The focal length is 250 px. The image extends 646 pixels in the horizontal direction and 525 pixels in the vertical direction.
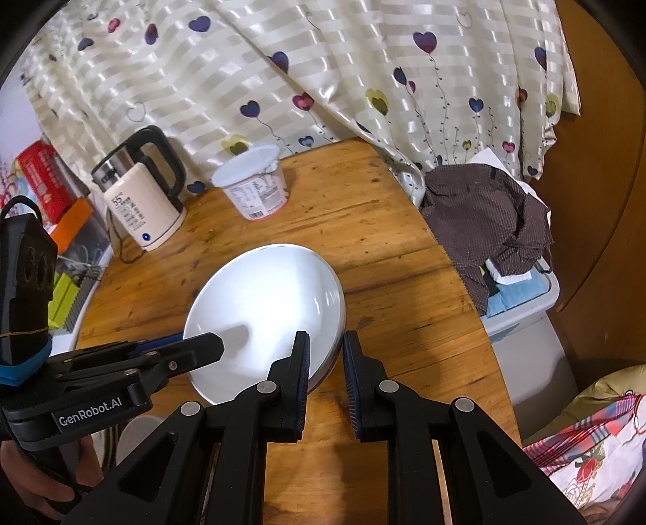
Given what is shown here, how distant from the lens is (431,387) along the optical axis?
17.0 cm

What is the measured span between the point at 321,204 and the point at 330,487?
1.155ft

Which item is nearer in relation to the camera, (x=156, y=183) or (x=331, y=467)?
(x=331, y=467)

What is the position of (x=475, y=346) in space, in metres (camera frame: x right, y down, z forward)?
(0.131, 0.062, 0.177)

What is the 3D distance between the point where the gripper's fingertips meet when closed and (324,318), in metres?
0.027

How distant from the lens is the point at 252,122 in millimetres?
494

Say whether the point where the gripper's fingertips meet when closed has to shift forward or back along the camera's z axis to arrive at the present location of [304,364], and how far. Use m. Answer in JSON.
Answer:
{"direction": "back", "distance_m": 0.034}

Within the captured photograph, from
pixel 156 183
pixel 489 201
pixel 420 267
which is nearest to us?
pixel 420 267

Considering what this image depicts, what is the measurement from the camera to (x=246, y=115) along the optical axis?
478mm

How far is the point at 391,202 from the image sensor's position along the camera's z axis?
32.2cm

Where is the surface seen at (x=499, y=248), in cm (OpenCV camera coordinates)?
(41.1, -5.9, 47.0)

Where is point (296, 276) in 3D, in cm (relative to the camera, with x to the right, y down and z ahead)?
(-1.8, 0.1, 17.1)

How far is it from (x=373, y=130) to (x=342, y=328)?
1.840ft

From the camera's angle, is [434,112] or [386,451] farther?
[434,112]

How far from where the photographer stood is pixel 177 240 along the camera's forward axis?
44.1cm

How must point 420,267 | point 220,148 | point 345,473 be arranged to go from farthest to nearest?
point 220,148
point 420,267
point 345,473

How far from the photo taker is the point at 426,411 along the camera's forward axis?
68 mm

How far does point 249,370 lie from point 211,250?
0.897 ft

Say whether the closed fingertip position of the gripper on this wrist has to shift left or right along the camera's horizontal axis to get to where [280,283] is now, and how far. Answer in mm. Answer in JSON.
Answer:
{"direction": "left", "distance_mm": 31}

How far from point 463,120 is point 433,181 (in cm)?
23.6

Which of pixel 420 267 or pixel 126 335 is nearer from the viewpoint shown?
pixel 420 267

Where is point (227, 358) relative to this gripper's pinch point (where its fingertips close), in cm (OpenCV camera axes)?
(-6.8, 2.3, 3.1)

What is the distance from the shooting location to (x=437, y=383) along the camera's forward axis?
0.171 meters

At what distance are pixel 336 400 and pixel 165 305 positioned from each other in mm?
296

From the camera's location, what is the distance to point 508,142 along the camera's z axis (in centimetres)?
49.1

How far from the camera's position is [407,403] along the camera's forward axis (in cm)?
6.9

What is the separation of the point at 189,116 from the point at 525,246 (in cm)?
83.5
